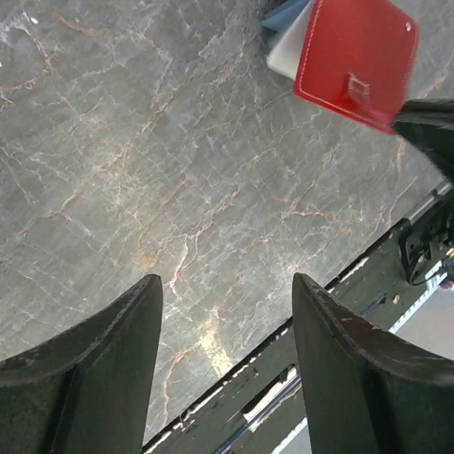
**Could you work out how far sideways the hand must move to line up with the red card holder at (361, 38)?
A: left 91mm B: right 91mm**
B: right 91mm

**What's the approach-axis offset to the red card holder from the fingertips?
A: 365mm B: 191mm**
B: 191mm

